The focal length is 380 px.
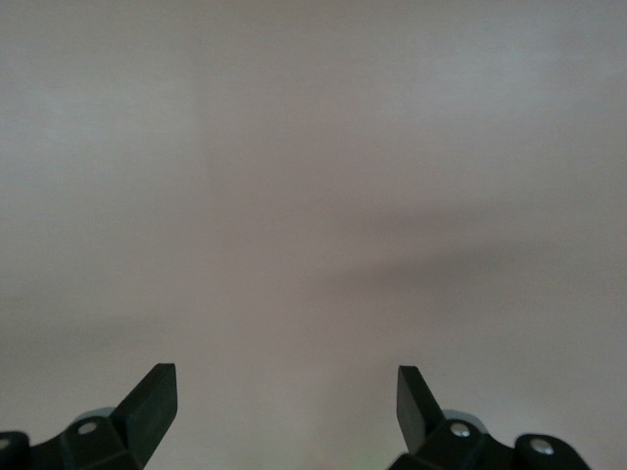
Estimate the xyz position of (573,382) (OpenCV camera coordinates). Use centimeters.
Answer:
(43.3, 24.6, 63.2)

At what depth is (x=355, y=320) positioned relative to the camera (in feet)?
1.849

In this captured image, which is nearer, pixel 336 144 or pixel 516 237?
pixel 336 144

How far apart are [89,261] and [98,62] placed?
252 millimetres

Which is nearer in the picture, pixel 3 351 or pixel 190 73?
pixel 190 73

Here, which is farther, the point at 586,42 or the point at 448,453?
the point at 586,42

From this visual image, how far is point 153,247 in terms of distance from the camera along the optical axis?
507mm

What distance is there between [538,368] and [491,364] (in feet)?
0.279

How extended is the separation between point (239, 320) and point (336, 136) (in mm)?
291

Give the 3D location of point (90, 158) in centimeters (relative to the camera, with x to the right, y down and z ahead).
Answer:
(-28.4, -9.9, 47.4)

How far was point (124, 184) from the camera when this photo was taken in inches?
19.14

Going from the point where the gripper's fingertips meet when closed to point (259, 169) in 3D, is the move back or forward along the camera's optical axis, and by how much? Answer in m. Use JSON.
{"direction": "forward", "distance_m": 0.338}

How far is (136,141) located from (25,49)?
0.154 metres

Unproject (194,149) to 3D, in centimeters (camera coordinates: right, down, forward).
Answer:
(-15.6, -11.2, 48.7)

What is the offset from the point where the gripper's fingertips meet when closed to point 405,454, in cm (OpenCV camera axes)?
(3.2, -0.8, -7.5)

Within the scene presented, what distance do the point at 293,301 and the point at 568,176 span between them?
1.456 feet

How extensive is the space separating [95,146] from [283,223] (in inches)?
10.08

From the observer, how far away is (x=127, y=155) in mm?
479

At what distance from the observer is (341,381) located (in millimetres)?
582

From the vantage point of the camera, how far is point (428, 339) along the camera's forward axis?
22.99 inches

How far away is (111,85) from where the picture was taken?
1.506 feet

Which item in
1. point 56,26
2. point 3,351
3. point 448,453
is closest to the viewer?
point 448,453

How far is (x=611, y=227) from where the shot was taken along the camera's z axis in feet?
1.901

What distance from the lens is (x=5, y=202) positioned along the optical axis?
473 mm

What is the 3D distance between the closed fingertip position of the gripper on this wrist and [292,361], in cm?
42.3

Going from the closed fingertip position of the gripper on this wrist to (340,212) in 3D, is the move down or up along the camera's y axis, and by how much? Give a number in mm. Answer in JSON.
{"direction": "up", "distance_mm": 92}

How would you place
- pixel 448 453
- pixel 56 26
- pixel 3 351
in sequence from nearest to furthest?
pixel 448 453 < pixel 56 26 < pixel 3 351
